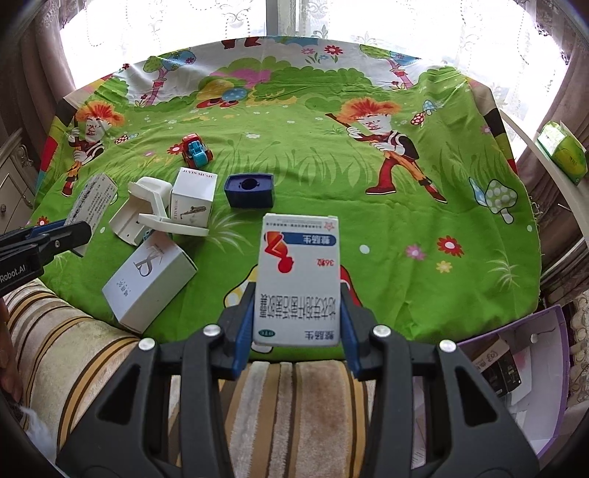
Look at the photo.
**Can you tell how far the surface at (243, 328) is from the camera (metres)?**
0.082 m, roughly.

**What depth does the camera see the surface at (291, 96) at (metres)?**
Maybe 0.405 m.

**Please tell me the depth of the surface at (283, 87) as seen from the camera. Give it in metres.**
0.414 m from the camera.

**If I'm looking through this camera, how far away is the surface at (191, 266) (metres)?**
Its depth is about 0.178 m.

**what is distance of the surface at (286, 240) to the camera
Give it in metres.**
Roughly 0.114 m from the viewpoint.

**the camera and the surface at (352, 142) less than 0.14 m apart? Reply YES or NO.**
NO

**What's the distance from my viewpoint to the surface at (124, 199) (metres)?**
Its depth is about 0.245 m.

**how far apart the surface at (291, 96) and the surface at (124, 199)
Give it in metres.**
Looks like 0.359 m.

